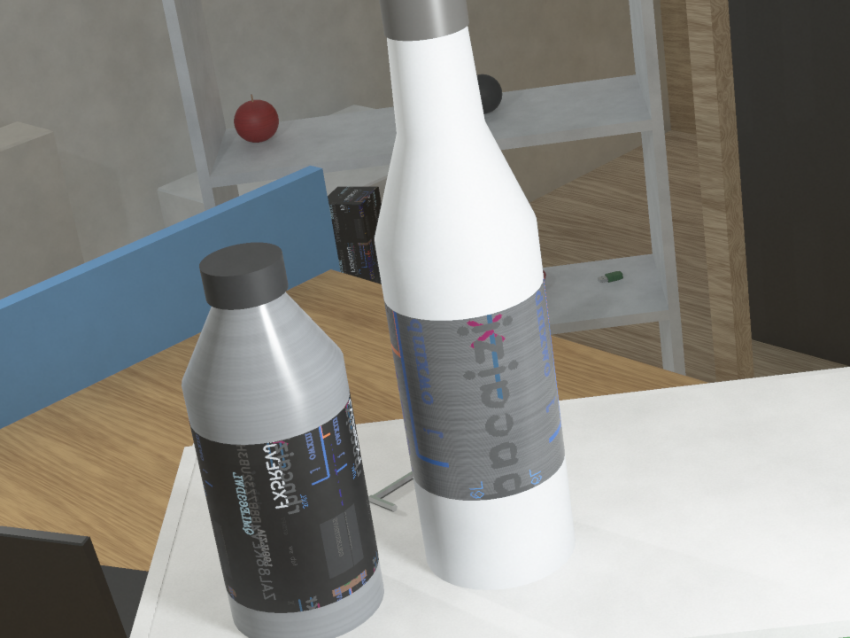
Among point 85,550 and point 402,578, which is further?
point 85,550

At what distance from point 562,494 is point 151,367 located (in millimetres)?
1058

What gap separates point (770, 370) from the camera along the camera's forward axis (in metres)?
3.475

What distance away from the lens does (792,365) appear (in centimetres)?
348.3

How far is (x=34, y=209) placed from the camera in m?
2.836

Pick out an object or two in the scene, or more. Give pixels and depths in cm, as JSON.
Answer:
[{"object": "bottle", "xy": [279, 455], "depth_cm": 63.1}]

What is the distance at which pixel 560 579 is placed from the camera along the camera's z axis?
681 mm

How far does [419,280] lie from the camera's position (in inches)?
24.82

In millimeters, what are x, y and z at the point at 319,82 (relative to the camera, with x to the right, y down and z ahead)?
(-234, -521, 3910)

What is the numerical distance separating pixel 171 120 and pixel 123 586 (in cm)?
243.0

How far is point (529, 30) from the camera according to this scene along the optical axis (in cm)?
434.9

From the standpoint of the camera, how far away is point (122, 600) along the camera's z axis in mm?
1299

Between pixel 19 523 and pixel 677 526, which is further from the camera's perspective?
pixel 19 523

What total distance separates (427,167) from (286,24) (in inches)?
128.14

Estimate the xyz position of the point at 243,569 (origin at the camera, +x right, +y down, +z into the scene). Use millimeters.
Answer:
(-68, 93, 657)

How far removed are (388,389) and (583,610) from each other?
0.925 m

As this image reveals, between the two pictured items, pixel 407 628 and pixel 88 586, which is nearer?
pixel 407 628

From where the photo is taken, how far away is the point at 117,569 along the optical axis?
1340 millimetres
